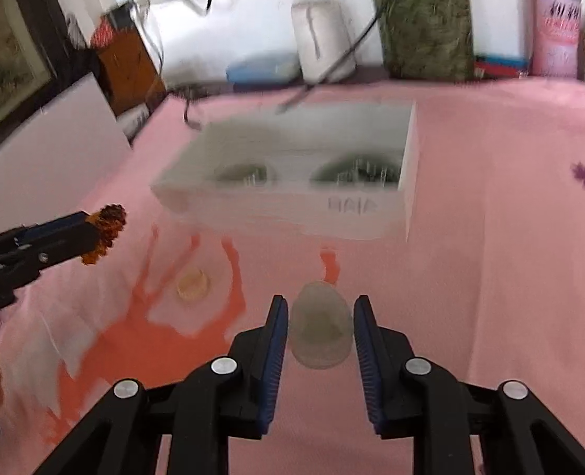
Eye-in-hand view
Give the depth of pixel [374, 43] relative to the camera. I need it in meters. Digits only. -> 0.381
Could you estimate how far pixel [307, 428] is from the camera in meters? Digits only. -> 0.129
How far is it from pixel [173, 361] over to pixel [307, 428] in meters? Digits only. -> 0.091
how much behind pixel [213, 384] is pixel [422, 78]
I need it in meters. Digits only. -> 0.239
How much distance separates the camera from pixel [436, 355] in meters? Digits only. -> 0.132
